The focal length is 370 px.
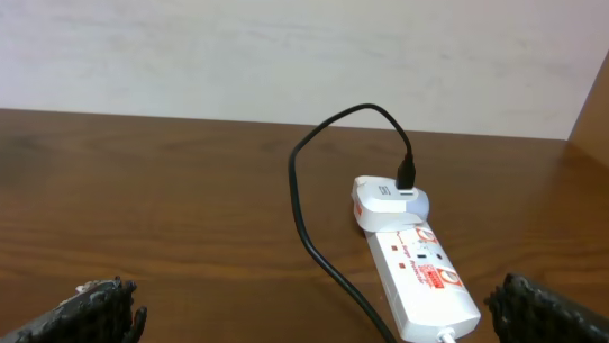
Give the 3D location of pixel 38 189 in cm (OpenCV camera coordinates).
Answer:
(-29.5, 2.0, 40.2)

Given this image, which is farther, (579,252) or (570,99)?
(570,99)

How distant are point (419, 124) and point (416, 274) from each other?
0.401 metres

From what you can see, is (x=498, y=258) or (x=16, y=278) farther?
(x=498, y=258)

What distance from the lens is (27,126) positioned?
1.728 feet

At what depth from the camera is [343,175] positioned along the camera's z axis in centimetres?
48.5

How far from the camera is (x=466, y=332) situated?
0.900ft

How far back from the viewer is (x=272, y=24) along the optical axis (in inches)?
21.41

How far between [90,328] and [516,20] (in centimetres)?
67.6

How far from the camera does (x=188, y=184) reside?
43.4 cm

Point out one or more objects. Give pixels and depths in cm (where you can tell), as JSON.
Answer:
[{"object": "white adapter", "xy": [382, 199], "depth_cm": 34.3}, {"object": "black cable", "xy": [305, 234]}]

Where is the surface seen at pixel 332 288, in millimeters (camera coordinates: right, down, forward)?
(24, 102, 314)

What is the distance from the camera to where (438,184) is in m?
0.487

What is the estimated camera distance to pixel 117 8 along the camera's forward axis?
0.516m

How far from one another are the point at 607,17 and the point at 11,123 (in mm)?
927

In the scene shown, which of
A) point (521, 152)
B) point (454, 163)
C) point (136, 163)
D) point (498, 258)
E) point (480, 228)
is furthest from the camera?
point (521, 152)

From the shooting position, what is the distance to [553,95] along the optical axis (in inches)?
25.10

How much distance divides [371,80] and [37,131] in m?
0.506
